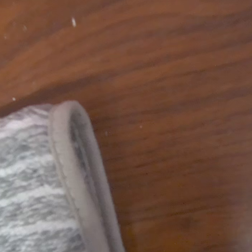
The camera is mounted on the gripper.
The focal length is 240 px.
Is the doubled edging @ <89, 196> nearer than 4 cm to the camera or not?
No

Tell me the distance from the viewpoint to pixel <9, 13>.
10.8 cm

Looking at this photo, what's the depth of pixel <95, 141>?
9.6 cm

What distance is pixel <46, 227> from the camera at?
9.3 cm

